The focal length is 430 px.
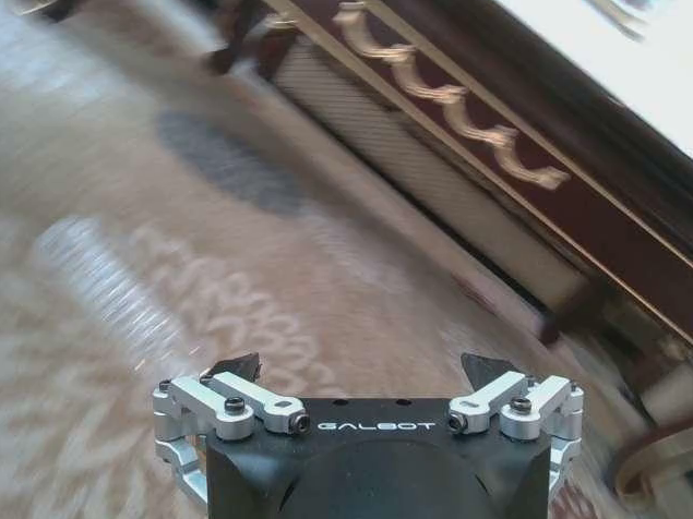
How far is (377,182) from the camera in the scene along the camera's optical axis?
187.8cm

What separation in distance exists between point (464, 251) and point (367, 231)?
0.893m

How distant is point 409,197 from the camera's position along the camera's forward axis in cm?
200.7

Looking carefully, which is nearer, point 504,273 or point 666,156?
point 666,156

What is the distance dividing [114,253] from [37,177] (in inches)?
5.35

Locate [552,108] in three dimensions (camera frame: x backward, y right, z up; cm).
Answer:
(-68.8, 33.1, 24.3)

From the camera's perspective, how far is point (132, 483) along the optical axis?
0.303 m

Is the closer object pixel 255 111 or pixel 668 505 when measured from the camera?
pixel 668 505

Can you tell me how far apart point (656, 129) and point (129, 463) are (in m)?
0.789

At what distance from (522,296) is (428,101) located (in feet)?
4.836

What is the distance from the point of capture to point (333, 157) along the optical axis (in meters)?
1.698

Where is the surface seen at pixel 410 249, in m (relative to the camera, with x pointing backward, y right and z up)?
(-1.347, 0.202, 0.032)

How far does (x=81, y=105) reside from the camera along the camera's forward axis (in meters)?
0.697

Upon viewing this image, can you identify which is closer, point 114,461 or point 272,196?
point 114,461

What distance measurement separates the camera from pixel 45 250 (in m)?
0.416

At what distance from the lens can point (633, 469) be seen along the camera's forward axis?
0.828m

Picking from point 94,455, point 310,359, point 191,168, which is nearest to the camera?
point 94,455

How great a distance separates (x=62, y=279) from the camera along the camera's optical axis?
40.3 centimetres

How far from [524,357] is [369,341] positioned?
0.721 meters

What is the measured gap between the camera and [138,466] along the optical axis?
1.035 ft

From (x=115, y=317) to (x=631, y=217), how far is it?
2.517 feet

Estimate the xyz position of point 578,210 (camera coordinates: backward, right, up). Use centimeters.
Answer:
(-72.6, 39.4, 8.2)

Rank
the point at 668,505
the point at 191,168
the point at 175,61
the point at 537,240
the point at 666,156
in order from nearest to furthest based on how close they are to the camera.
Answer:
the point at 666,156 → the point at 191,168 → the point at 668,505 → the point at 175,61 → the point at 537,240
